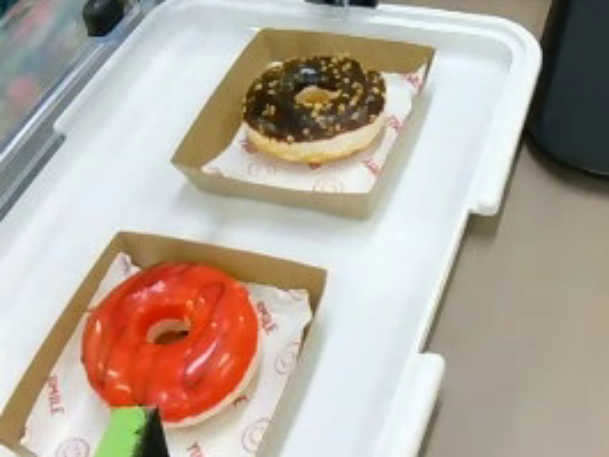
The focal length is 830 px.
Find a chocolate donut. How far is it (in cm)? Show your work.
Position in the image: (313, 106)
Endpoints: (244, 109), (384, 109)
Size in the image = 384 - 244 = 140 px
Physical size: about 9.0 cm
Depth = focal length * physical size / size in the image = 830 * 9.0 / 140 = 53.4 cm
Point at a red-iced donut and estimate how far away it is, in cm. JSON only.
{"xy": [171, 345], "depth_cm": 40.5}
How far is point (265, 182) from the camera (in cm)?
51.1
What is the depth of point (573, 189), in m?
0.492
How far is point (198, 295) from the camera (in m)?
0.419
